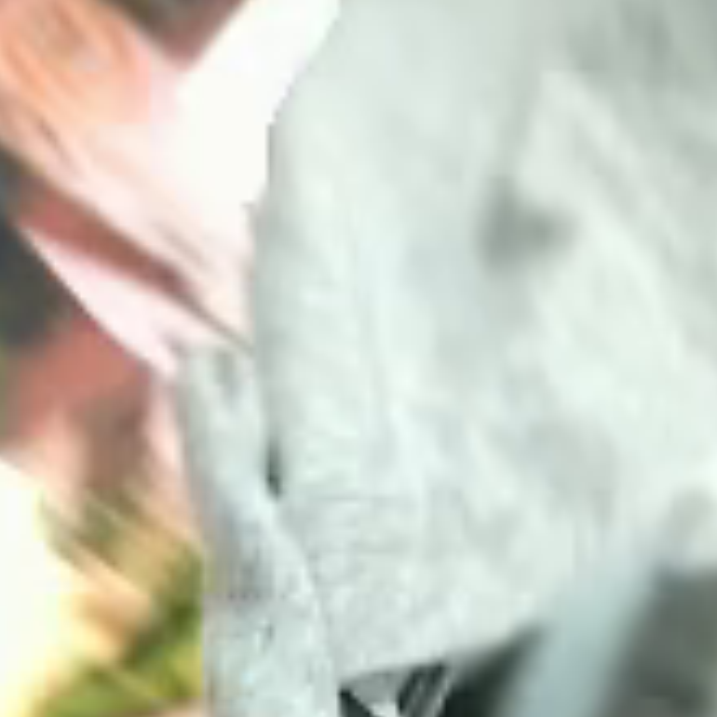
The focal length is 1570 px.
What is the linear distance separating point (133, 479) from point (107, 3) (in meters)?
0.253

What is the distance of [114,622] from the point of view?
624 mm

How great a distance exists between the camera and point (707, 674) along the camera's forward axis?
728 mm

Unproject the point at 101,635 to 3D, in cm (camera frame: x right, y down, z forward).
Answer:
(-10.3, 11.1, 61.9)

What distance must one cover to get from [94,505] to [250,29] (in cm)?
27.9

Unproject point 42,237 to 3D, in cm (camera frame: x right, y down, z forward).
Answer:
(-13.9, -5.3, 69.2)

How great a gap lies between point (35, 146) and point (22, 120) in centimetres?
1.5

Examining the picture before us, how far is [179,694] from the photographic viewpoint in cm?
62.1

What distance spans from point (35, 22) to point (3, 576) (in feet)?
0.922

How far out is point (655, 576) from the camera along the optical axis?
0.756 metres

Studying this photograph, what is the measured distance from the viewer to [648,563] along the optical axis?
756mm

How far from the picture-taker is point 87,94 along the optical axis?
739 millimetres

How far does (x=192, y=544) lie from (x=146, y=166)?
0.181 metres

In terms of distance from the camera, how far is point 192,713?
2.031 ft

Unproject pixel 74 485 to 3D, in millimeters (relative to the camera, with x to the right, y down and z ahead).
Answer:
(-117, 52, 644)

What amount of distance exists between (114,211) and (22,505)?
14.9cm

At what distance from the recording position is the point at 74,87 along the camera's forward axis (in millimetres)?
740

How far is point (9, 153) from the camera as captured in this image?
2.323 feet
